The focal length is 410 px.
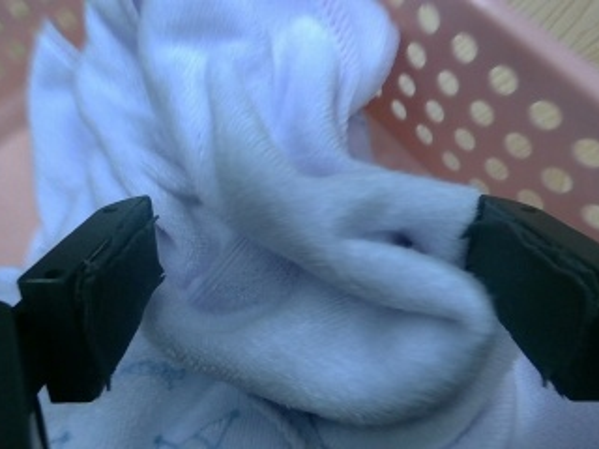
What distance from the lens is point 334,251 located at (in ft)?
0.306

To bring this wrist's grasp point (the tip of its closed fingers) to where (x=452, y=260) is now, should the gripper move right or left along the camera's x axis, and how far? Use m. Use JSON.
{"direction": "right", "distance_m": 0.032}

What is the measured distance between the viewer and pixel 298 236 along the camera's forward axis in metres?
0.095

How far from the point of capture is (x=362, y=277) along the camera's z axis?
92mm

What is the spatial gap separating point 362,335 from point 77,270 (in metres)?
0.062

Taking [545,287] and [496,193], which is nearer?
[545,287]

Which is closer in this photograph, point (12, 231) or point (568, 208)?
point (568, 208)

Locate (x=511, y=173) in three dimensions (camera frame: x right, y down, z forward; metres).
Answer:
(0.071, -0.017, 0.138)

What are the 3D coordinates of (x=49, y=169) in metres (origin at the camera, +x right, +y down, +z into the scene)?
(-0.110, -0.024, 0.173)

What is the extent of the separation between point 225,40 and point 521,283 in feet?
0.364

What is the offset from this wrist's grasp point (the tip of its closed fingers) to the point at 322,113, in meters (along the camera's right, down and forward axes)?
(0.002, -0.035, 0.007)

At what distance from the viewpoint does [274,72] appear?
125 mm

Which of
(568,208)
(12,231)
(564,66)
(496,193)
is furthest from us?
(12,231)

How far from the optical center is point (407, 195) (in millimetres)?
95

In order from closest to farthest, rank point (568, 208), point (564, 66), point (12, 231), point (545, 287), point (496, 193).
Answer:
point (545, 287) → point (564, 66) → point (568, 208) → point (496, 193) → point (12, 231)

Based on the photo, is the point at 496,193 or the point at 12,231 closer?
the point at 496,193

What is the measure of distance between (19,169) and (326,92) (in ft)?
0.573

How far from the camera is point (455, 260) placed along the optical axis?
0.327 feet

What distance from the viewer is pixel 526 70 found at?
0.109 meters

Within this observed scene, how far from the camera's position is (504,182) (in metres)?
0.144

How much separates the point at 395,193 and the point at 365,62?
68 millimetres

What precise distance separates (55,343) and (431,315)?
7.5 centimetres

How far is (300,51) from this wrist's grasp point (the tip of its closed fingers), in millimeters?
57

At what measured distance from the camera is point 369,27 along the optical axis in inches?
5.55

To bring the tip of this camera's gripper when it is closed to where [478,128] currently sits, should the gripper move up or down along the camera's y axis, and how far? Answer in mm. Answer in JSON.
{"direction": "up", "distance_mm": 34}

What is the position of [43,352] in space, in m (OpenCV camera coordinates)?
(-0.043, 0.022, 0.066)

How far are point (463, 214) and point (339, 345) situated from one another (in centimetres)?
4.2
